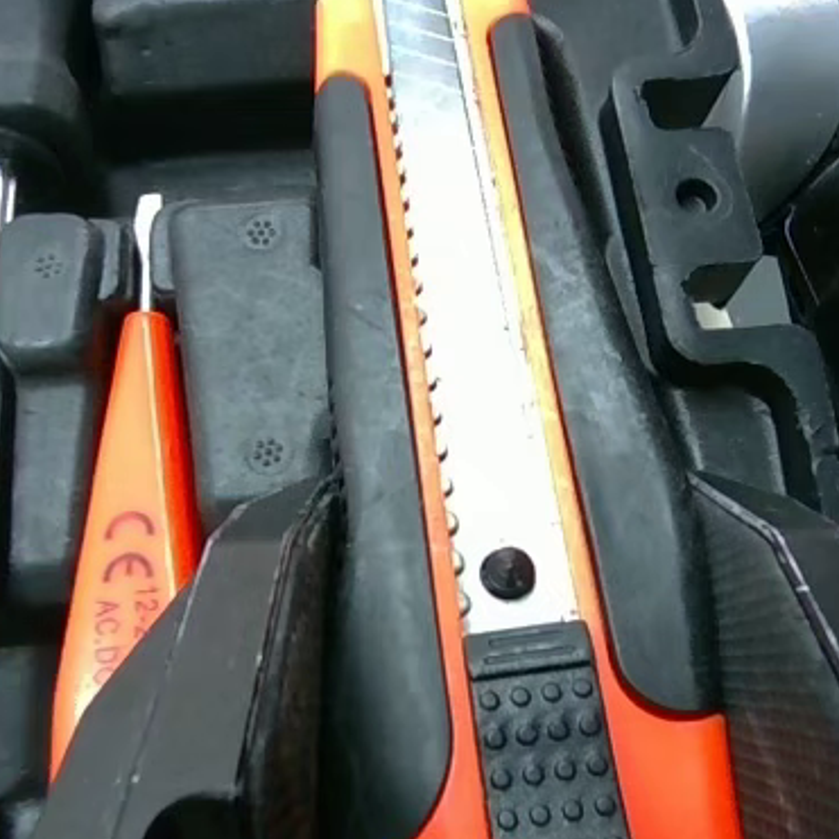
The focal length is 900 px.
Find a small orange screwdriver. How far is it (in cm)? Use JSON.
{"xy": [141, 537], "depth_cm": 9.7}
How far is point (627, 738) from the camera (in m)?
0.08
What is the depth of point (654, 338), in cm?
11.2
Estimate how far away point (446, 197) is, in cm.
11.1
